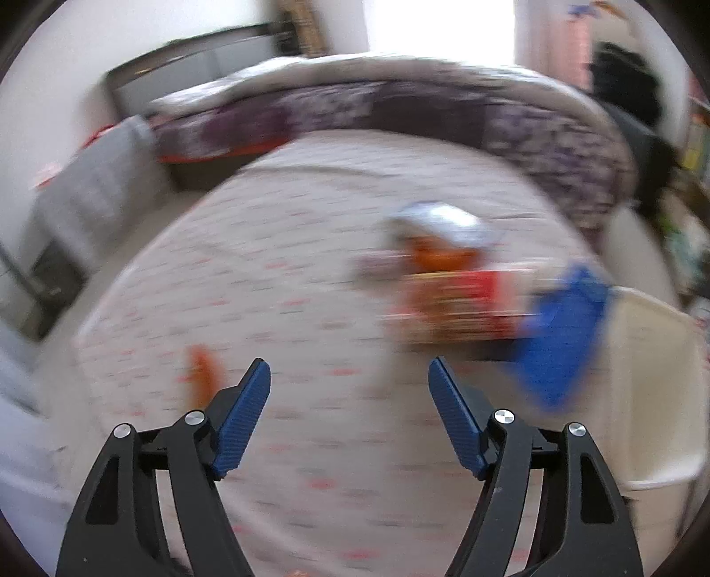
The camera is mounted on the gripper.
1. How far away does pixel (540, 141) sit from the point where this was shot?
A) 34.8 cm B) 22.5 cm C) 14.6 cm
A
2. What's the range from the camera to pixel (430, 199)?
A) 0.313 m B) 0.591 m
A
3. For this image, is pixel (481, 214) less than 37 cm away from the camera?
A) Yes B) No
A
